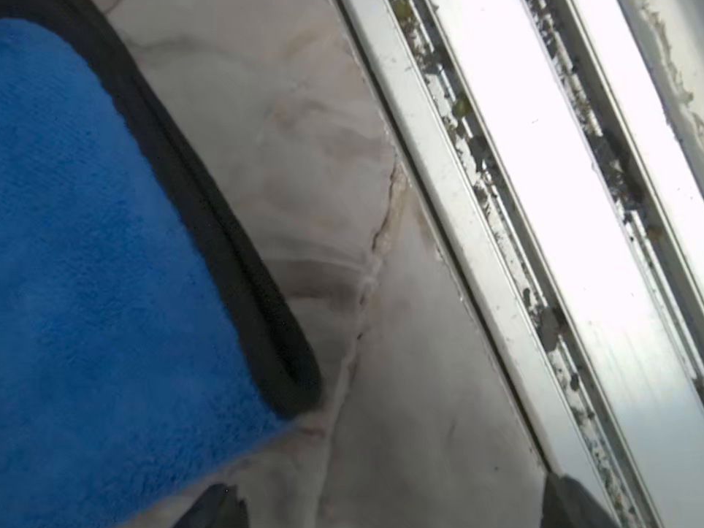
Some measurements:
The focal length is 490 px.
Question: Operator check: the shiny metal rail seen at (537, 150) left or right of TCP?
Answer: Right

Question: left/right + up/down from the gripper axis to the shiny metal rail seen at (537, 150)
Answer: 36 mm to the right, 47 mm up

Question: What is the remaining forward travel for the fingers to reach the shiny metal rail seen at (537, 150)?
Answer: 57 mm

